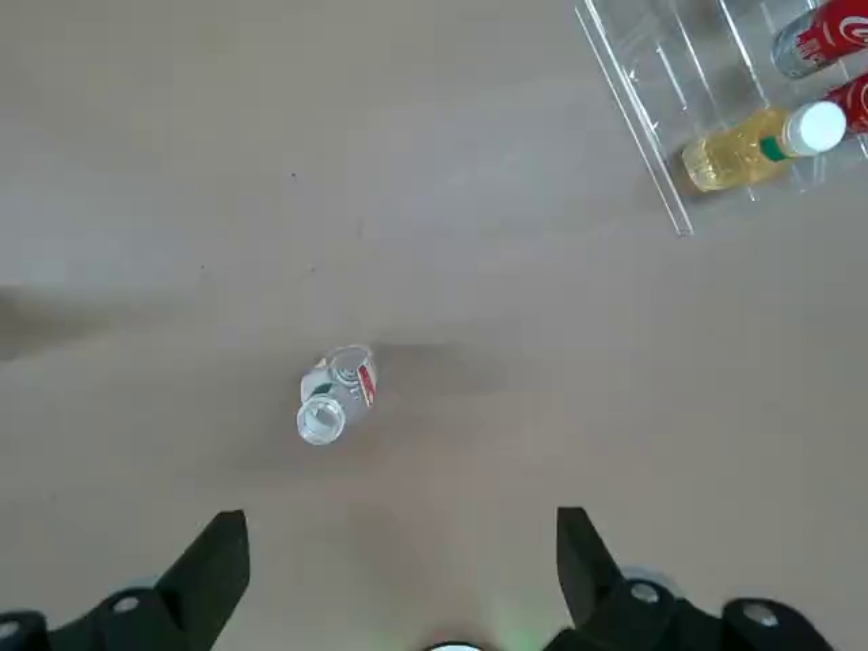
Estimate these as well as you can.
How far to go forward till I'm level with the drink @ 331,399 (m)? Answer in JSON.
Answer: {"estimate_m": 0.295}
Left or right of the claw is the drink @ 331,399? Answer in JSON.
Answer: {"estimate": "left"}
